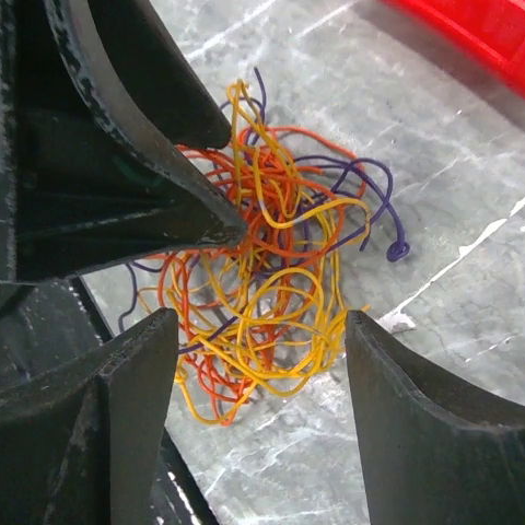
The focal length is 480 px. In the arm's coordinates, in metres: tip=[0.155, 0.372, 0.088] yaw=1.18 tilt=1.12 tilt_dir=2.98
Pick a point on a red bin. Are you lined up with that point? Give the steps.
Red bin: pixel (522, 35)
Going straight down, the gripper lands at: (337, 331)
Gap right in the image ≈ 0.084 m
Gap up in the image ≈ 0.098 m
Image right, in the arm's axes = (cos(yaw), sin(yaw)) = (cos(1.18), sin(1.18)) = (0.381, 0.925)
Image up, in the arm's axes = (-sin(yaw), cos(yaw)) = (-0.925, 0.381)
Move = gap right * image right + gap up * image up = 0.084 * (0.381, 0.925) + 0.098 * (-0.925, 0.381) = (-0.059, 0.115) m
Target = tip + move = (0.155, 0.372) + (-0.059, 0.115) = (0.096, 0.487) m
Distance to move = sqrt((-0.059)^2 + 0.115^2) = 0.129 m
Lined up (within 0.02 m)? 0.129 >= 0.02, so no
